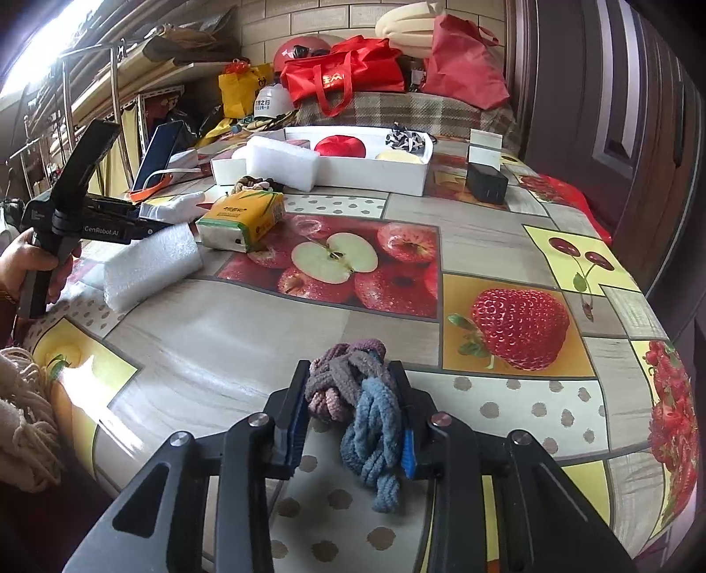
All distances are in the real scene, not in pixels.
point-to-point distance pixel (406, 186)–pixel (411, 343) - 210 mm
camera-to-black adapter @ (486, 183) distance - 278 mm
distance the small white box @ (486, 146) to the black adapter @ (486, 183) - 140 mm
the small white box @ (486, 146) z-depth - 349 mm
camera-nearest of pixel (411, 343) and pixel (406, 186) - pixel (411, 343)
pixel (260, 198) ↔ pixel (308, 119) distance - 757 mm
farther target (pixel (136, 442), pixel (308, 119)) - pixel (308, 119)
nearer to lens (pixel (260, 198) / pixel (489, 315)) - pixel (489, 315)
